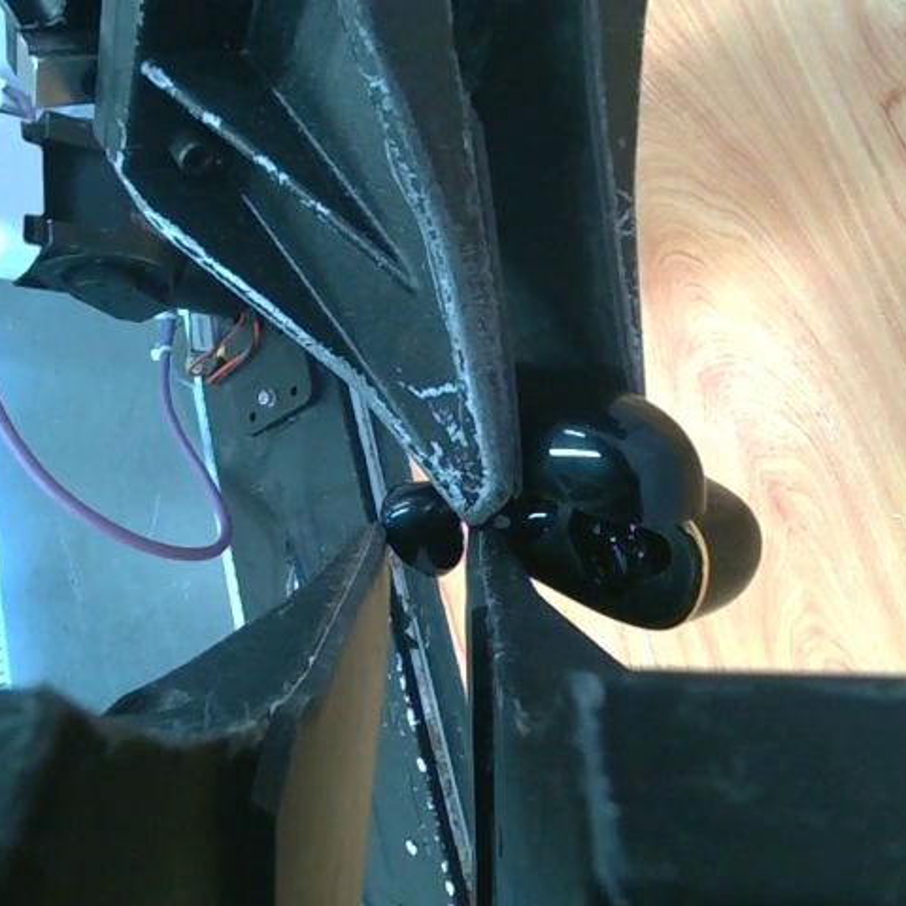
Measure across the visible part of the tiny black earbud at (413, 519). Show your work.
True size ≈ 1.7 cm
Edge pixels: (390, 492), (453, 567)
Size in pixels = √((453 − 390)² + (567 − 492)²) = 98 px
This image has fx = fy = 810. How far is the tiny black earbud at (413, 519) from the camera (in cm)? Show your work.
Depth = focal length × true size ÷ size in pixels = 810 × 1.7 ÷ 98 = 14.1 cm
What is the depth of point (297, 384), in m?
0.470
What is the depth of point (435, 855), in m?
0.402
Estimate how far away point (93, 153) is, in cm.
38.8
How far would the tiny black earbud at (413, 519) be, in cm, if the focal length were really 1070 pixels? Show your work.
Depth = focal length × true size ÷ size in pixels = 1070 × 1.7 ÷ 98 = 18.6 cm
